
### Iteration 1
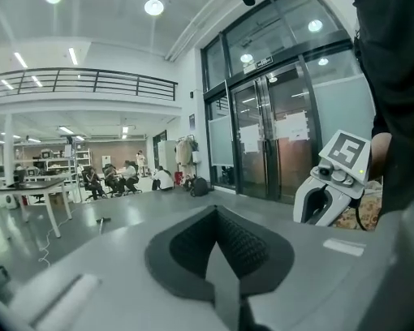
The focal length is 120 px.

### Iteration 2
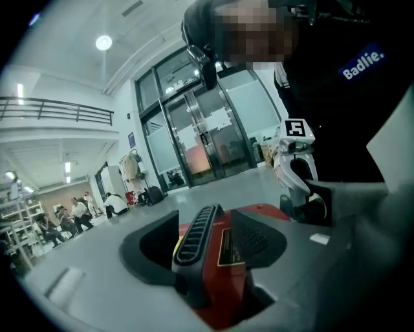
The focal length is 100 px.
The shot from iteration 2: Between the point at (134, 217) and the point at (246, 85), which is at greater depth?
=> the point at (246, 85)
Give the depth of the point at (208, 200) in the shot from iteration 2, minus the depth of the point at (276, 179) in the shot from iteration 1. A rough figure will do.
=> -0.8 m
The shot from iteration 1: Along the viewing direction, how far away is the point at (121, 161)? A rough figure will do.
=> 6.9 m
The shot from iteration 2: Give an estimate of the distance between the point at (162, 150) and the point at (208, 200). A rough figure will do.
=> 2.1 m
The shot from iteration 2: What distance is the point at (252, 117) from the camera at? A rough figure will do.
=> 2.0 m
